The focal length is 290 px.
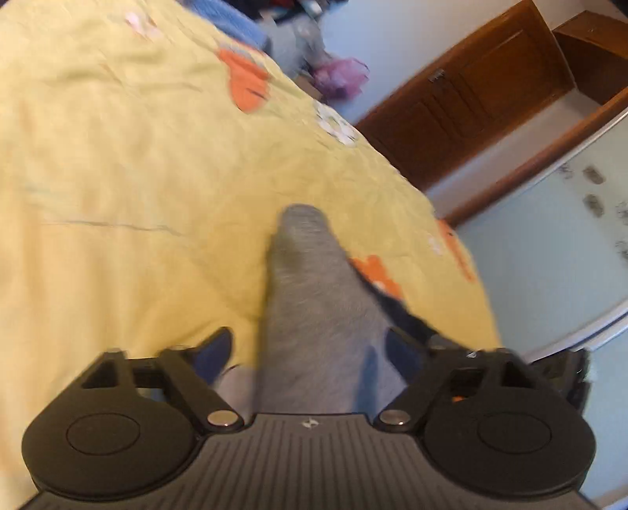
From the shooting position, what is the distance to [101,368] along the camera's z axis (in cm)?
7.4

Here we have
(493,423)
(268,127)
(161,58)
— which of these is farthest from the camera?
(268,127)

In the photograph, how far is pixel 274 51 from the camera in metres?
1.225

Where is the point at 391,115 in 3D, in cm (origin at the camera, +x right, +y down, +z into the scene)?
(62.7, -110.3, 197.0)

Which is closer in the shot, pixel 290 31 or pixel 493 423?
pixel 493 423

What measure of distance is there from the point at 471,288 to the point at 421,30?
76.17 inches

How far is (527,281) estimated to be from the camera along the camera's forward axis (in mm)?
929

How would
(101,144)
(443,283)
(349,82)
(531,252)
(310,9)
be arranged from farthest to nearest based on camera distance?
(349,82), (310,9), (531,252), (443,283), (101,144)

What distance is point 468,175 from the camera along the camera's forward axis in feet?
7.140

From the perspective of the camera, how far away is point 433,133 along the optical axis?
203.7cm

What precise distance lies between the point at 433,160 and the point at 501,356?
2.525 m

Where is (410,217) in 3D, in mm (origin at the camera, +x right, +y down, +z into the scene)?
(179, -77, 494)

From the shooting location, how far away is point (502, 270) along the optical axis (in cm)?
105.1

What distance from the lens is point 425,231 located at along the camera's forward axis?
1.724ft

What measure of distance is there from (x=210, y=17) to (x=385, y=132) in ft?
6.243

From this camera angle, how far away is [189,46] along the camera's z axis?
0.854 feet

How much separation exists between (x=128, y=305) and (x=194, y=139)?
15.7cm

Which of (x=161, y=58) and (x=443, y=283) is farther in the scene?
(x=443, y=283)

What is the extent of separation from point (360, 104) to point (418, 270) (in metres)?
1.968

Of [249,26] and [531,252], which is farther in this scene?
[531,252]

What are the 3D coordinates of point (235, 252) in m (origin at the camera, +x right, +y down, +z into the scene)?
(-0.052, -0.006, 0.202)

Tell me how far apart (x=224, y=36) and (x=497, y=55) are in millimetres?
2217

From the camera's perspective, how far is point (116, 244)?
0.136 metres
